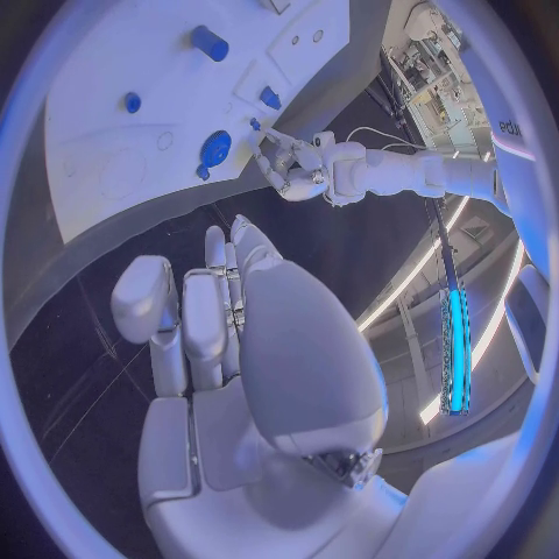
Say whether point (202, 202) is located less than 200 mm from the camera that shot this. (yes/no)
no
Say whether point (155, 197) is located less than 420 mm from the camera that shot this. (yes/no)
yes
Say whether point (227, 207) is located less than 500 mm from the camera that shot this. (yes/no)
no
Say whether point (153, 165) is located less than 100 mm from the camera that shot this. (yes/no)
no
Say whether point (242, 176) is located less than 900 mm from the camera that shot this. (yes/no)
yes
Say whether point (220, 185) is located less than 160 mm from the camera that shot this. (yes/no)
no
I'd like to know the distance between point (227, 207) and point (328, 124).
around 684 mm
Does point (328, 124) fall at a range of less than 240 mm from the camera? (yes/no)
no
